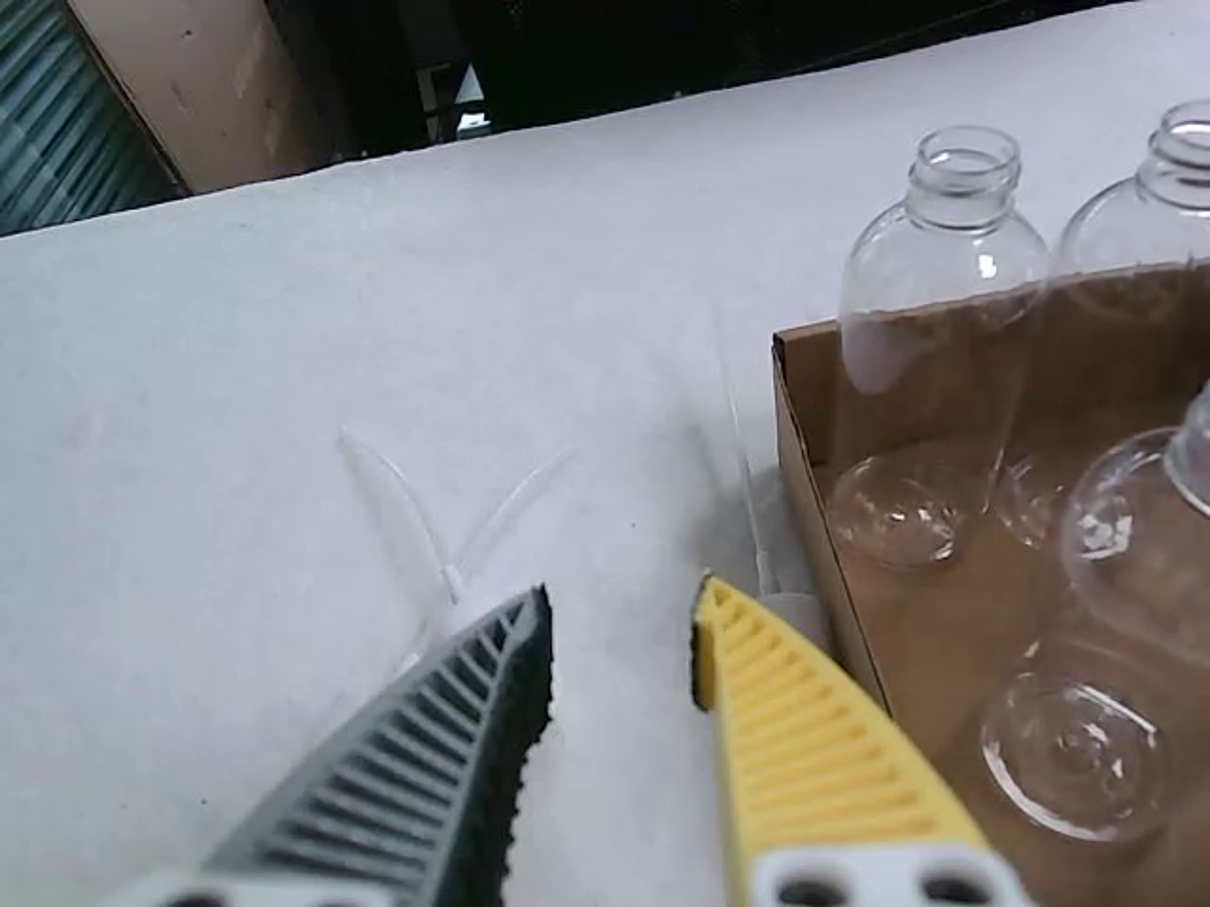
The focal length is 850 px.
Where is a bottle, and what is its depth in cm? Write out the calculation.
Pixel: (931, 363)
Edges: (840, 322), (1020, 367)
Apparent size = sqrt((1020 - 840)^2 + (367 - 322)^2) = 186 px
Real size ≈ 4.3 cm
Depth = focal length * real size / apparent size = 850 * 4.3 / 186 = 19.7 cm
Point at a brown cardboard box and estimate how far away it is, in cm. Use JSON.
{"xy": [931, 641], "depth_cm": 21.7}
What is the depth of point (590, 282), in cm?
33.6
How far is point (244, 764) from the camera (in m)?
0.23
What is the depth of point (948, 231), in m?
0.17
